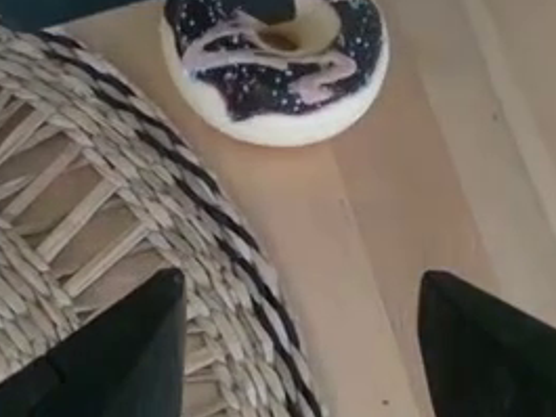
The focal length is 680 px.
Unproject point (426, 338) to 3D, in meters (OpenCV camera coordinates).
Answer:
(0.022, 0.020, 0.104)

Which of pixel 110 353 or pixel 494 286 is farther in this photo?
pixel 494 286

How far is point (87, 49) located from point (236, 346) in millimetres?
118

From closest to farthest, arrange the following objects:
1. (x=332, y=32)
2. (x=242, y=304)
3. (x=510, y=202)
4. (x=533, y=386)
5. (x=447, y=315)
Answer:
(x=533, y=386) → (x=447, y=315) → (x=242, y=304) → (x=332, y=32) → (x=510, y=202)

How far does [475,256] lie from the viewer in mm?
260

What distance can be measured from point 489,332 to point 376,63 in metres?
0.173

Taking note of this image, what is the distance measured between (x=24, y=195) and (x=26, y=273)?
26mm

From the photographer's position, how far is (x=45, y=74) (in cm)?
23.4

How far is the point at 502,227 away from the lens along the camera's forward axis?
0.269 meters

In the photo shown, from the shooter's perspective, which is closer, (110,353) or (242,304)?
(110,353)

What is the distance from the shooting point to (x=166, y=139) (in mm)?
237

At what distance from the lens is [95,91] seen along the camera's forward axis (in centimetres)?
23.6

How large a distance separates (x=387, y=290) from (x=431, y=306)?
14.4cm

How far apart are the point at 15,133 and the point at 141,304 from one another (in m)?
0.153

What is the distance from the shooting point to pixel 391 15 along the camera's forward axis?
292mm

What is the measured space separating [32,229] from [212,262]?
0.059 meters

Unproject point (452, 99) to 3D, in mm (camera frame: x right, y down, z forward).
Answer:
(71, -45, 285)

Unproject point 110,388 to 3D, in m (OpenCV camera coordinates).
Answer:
(-0.017, 0.019, 0.070)

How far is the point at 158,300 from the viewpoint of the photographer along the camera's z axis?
95 mm

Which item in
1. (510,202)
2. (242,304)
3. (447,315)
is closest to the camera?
(447,315)

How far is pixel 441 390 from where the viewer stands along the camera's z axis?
0.099 metres

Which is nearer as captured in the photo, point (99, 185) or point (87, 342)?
point (87, 342)

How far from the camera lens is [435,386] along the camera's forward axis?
10.1 centimetres
